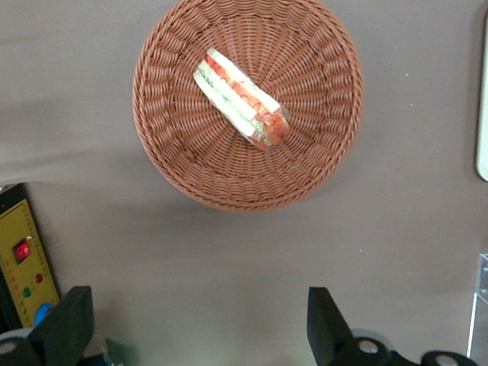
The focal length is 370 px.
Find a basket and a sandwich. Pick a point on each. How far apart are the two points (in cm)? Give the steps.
Basket: pixel (171, 143), depth ≈ 50.7 cm
Sandwich: pixel (239, 100), depth ≈ 41.3 cm
Gap across the image ≈ 10.0 cm
Depth gap = 50.7 − 41.3 = 9.4 cm
Straight-line distance = √(gap across the image² + depth gap²) = √(10.0² + 9.4²) = 13.7 cm
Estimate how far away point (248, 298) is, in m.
0.608
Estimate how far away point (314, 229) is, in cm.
57.5
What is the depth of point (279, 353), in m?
0.640
